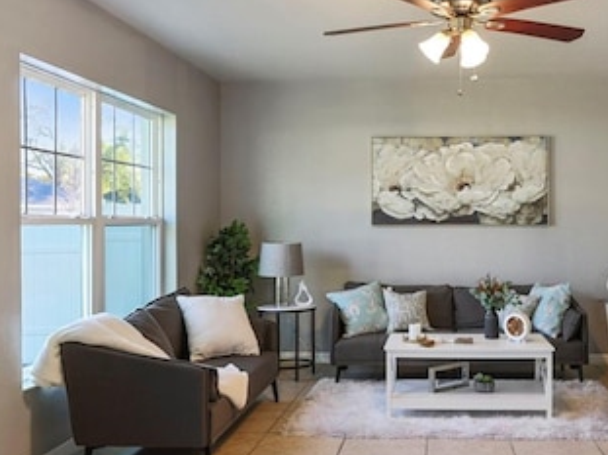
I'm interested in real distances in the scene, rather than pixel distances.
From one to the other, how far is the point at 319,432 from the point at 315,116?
10.3 ft

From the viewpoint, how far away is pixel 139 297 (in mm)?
5430

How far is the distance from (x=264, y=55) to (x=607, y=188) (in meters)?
3.25

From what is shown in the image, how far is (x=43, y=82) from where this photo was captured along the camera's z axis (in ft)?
13.5

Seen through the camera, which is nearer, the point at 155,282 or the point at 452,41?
the point at 452,41

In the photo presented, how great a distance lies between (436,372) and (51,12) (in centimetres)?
328

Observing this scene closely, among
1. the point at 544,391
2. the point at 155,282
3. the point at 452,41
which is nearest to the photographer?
the point at 452,41

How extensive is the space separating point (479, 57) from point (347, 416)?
2.52 meters

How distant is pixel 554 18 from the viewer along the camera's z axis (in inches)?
167

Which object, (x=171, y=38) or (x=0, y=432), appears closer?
(x=0, y=432)

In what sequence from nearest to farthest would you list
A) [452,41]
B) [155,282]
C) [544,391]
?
[452,41], [544,391], [155,282]

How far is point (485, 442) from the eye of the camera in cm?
404

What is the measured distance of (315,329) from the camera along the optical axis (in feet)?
20.9

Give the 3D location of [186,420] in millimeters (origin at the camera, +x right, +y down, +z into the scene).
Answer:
(-567, 965, 3625)

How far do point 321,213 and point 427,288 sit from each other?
1.22 m

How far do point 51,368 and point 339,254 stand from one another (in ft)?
10.5

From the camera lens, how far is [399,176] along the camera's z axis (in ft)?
20.7

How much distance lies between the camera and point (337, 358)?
18.3ft

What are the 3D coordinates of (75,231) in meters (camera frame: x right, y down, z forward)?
(-1.34, 0.02, 4.43)

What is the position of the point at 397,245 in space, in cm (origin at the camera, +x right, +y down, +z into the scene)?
(88, 16, 636)

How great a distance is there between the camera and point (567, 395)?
4.92 metres

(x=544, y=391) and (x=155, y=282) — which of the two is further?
(x=155, y=282)

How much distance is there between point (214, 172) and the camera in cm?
657
